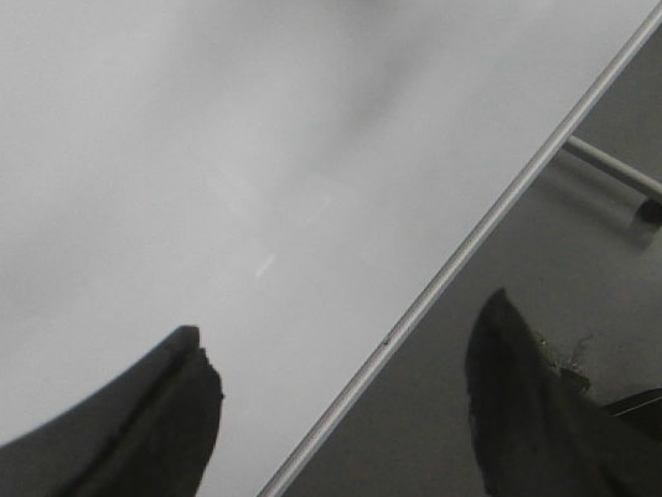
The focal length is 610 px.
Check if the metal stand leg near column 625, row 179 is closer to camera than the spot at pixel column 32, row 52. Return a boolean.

false

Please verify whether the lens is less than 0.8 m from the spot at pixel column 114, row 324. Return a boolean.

true

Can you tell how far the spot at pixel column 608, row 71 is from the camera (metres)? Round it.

0.52 m

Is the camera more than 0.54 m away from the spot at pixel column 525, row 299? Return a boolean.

true

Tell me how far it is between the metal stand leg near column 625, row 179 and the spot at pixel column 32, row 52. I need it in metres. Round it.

1.16 m

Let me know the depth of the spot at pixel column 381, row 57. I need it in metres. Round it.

0.39 m

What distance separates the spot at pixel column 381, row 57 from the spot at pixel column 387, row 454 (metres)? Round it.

0.87 m

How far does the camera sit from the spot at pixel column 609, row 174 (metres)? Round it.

1.23 m

